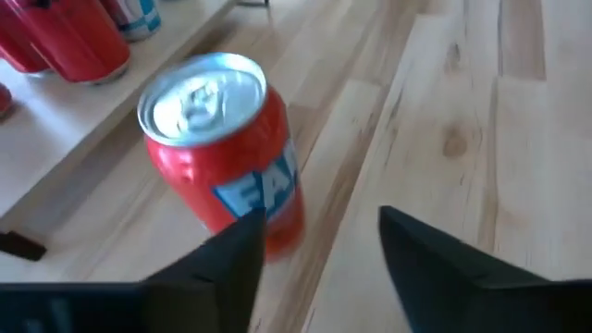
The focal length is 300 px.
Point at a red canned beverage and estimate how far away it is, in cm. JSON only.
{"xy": [213, 107], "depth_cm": 11.9}
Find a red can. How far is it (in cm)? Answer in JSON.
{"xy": [70, 28], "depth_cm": 23.2}
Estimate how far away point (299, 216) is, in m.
0.193
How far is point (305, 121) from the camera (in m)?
0.281
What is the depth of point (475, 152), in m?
0.240
